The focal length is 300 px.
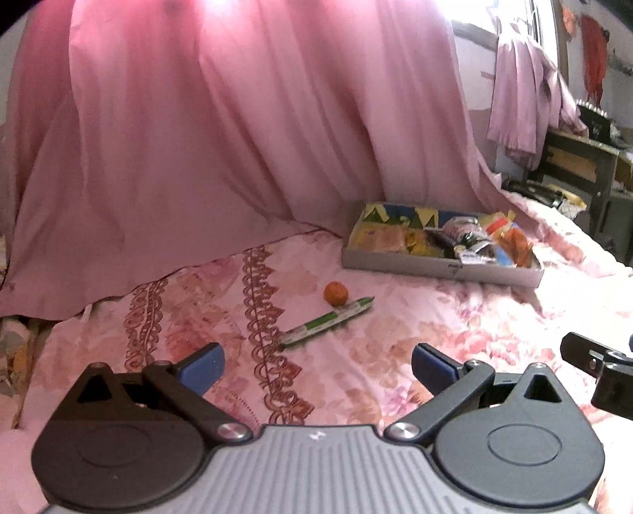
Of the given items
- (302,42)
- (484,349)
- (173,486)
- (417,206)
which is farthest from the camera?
(417,206)

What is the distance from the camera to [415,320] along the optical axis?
0.372 meters

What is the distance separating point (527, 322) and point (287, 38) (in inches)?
26.14

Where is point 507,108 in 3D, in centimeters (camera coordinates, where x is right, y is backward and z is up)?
(61.4, -69.2, 54.5)

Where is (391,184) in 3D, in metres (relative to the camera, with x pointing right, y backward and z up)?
(0.165, -0.636, 0.208)

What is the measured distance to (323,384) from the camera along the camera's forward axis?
29.2 centimetres

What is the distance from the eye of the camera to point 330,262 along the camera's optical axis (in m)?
0.494

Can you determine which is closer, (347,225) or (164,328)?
(164,328)

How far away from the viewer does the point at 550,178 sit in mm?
784

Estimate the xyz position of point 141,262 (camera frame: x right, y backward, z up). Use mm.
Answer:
(-308, -444, 23)

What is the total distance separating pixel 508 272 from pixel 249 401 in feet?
1.384

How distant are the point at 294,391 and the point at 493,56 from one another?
1077 mm

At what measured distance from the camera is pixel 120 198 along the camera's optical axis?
0.451 m

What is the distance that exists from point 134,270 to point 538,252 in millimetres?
771

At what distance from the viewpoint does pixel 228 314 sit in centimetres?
37.9

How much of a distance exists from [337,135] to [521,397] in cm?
63.2

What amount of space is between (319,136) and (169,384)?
23.38 inches

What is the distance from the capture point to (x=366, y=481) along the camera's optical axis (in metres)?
0.045

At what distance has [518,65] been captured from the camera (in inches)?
23.27

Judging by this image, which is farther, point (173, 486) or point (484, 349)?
point (484, 349)

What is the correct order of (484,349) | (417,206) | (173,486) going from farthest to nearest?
1. (417,206)
2. (484,349)
3. (173,486)

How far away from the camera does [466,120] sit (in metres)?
0.516

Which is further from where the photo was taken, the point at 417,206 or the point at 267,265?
the point at 417,206
